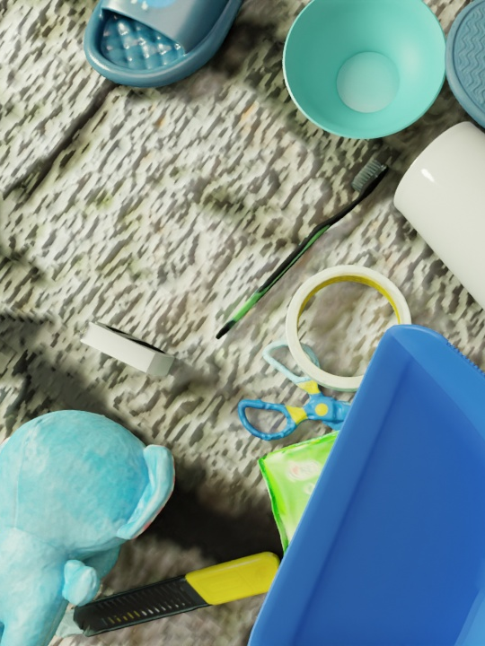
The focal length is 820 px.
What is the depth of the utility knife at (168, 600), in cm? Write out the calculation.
Opposite edges: (59, 627), (277, 570)
Real size across the line of sight ≈ 16.8 cm
Size in the image = √((277 - 59)² + (627 - 570)²) = 225 px
Distance from the camera = focal length · real size / size in the image = 820 · 16.8 / 225 = 61.2 cm
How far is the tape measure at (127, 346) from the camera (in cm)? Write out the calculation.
Opposite edges: (86, 330), (170, 369)
Real size across the line of sight ≈ 6.9 cm
Size in the image = √((170 - 86)² + (369 - 330)²) = 93 px
Distance from the camera = focal length · real size / size in the image = 820 · 6.9 / 93 = 60.8 cm
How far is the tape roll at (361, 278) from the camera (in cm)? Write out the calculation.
Opposite edges: (383, 274), (303, 372)
Real size across the line of sight ≈ 9.5 cm
Size in the image = √((383 - 303)² + (372 - 274)²) = 127 px
Distance from the camera = focal length · real size / size in the image = 820 · 9.5 / 127 = 61.3 cm
